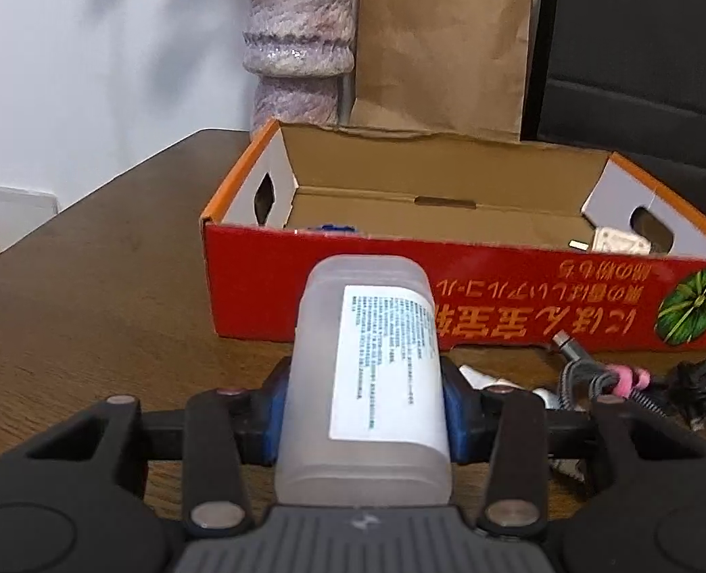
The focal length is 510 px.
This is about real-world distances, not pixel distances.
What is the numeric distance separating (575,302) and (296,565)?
24.9cm

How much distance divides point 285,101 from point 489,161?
0.832 feet

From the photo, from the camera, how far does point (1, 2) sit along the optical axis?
656 mm

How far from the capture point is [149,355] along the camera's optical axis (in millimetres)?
263

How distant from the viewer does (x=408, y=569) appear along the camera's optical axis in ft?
0.172

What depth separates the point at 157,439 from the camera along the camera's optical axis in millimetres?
96

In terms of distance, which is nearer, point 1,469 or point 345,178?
point 1,469

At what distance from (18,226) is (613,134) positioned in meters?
1.068

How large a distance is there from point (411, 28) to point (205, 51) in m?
0.313

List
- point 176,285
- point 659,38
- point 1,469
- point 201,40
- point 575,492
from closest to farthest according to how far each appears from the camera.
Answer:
point 1,469
point 575,492
point 176,285
point 659,38
point 201,40

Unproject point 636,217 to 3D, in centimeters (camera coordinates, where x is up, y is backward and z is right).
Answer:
(5.6, -39.1, 24.9)

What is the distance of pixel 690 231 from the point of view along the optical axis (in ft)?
1.043

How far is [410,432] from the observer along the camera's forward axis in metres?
0.109

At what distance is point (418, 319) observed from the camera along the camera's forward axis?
0.139 m

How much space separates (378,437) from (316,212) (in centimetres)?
34.7

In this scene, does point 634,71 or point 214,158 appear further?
point 214,158

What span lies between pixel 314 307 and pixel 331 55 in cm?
47.1

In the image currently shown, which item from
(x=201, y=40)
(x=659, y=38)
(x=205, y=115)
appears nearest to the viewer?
(x=659, y=38)

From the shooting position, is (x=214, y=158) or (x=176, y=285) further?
(x=214, y=158)

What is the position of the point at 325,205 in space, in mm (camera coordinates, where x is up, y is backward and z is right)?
(74, -456, -25)

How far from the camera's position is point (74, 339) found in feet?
0.869

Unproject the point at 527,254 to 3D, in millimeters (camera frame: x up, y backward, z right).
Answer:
(15, -246, 88)

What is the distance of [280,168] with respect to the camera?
16.69 inches
